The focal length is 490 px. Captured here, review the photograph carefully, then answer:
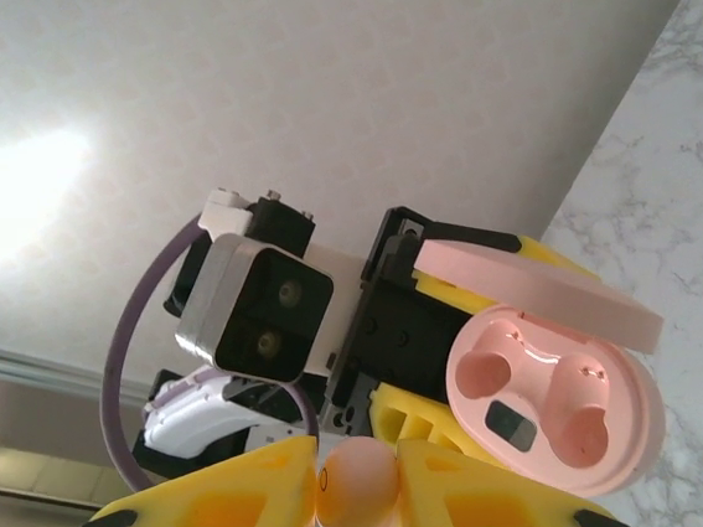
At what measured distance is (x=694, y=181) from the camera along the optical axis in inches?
19.33

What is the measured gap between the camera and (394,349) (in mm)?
192

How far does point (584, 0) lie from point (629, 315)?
71.3cm

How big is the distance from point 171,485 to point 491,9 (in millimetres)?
703

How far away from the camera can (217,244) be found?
15.9 cm

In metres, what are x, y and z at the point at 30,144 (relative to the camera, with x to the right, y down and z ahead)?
(-0.414, -0.154, 0.625)

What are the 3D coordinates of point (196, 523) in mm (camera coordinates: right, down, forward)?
(-22, 37, 68)

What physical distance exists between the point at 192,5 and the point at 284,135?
7.36 inches

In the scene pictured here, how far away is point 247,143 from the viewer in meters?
0.66

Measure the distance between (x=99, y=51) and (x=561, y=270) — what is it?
65.4 centimetres

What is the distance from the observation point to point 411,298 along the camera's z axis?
7.69 inches

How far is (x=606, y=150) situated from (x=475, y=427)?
0.62m

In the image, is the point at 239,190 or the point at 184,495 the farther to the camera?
the point at 239,190

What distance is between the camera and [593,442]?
0.11m

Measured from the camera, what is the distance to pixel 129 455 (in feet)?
0.59

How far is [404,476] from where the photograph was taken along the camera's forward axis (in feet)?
0.25

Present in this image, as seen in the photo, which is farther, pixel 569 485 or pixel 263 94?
pixel 263 94

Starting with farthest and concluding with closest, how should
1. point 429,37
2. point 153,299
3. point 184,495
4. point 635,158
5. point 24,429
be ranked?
point 24,429, point 153,299, point 429,37, point 635,158, point 184,495

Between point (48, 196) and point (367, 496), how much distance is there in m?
0.72

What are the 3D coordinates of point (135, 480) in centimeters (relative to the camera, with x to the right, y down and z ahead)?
(-8.0, 8.1, 17.9)

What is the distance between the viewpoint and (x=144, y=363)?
796 mm

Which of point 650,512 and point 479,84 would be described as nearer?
point 650,512

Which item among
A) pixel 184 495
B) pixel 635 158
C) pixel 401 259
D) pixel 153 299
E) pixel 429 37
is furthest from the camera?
pixel 153 299
